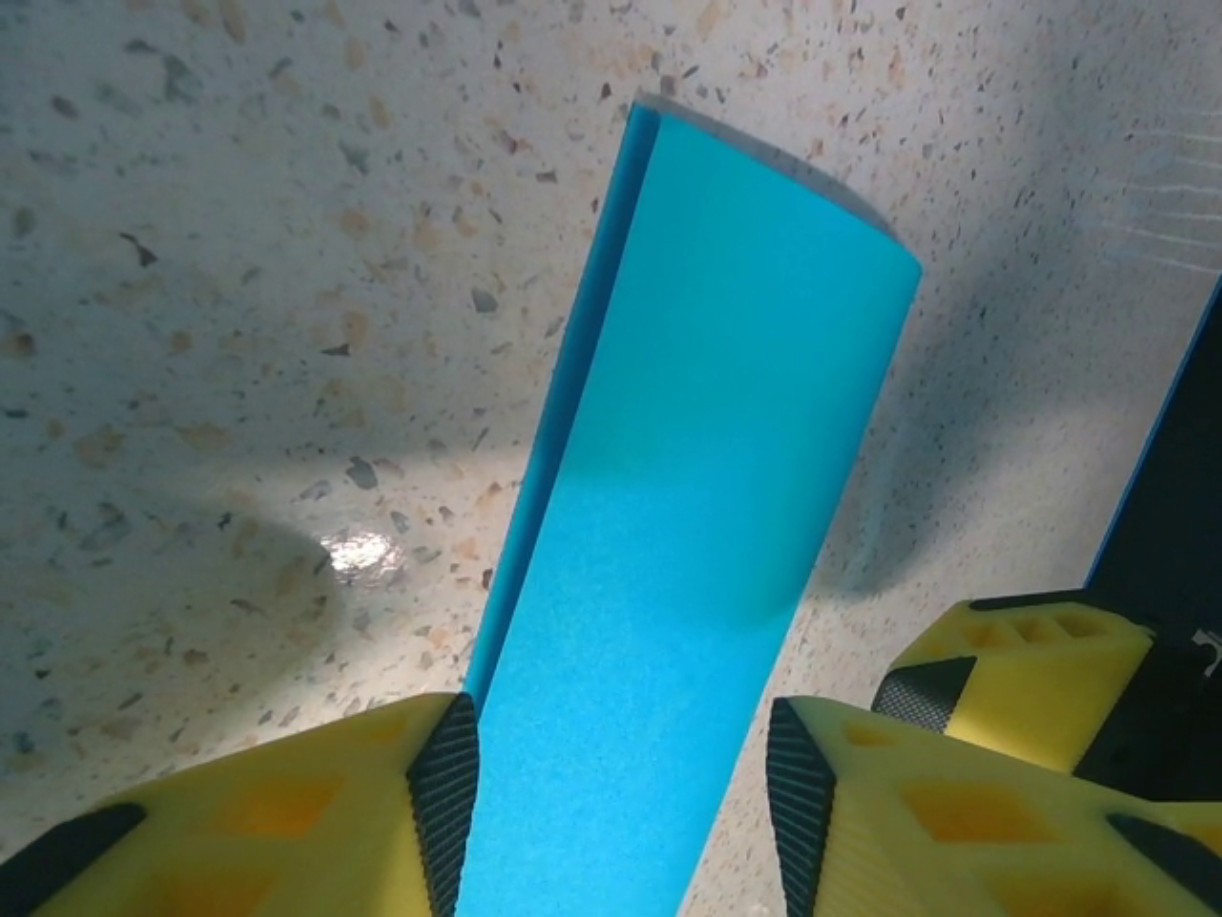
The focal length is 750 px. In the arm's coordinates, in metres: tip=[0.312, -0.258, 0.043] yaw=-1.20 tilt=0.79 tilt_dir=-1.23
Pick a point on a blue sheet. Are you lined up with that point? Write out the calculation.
Blue sheet: at (739, 310)
Going straight down, the gripper lands at: (471, 612)
Error right in the picture ≈ 0.059 m
Error up in the picture ≈ 0.035 m
Picture right, in the arm's axes = (cos(yaw), sin(yaw)) = (cos(-1.20), sin(-1.20)) = (0.362, -0.932)
Picture up, in the arm's axes = (-sin(yaw), cos(yaw)) = (0.932, 0.362)
Move = error right × picture right + error up × picture up = 0.059 × (0.362, -0.932) + 0.035 × (0.932, 0.362) = (0.054, -0.042) m
New position = tip + move = (0.312, -0.258) + (0.054, -0.042) = (0.366, -0.300) m
Distance to move = √(0.054² + (-0.042)²) = 0.068 m
Lined up (within 0.02 m)? 0.068 ≥ 0.02, so no
